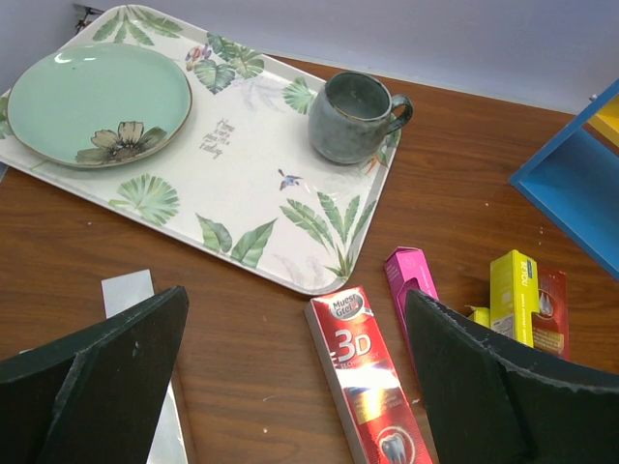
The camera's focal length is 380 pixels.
Measuring the gap starting at the gripper and ending at the grey mug, which direction would the ruler point, from the camera's view, right or left?
Answer: right
As the wrist camera sees it, which direction, right or left, takes the gripper away from contact with the grey mug?
Answer: left
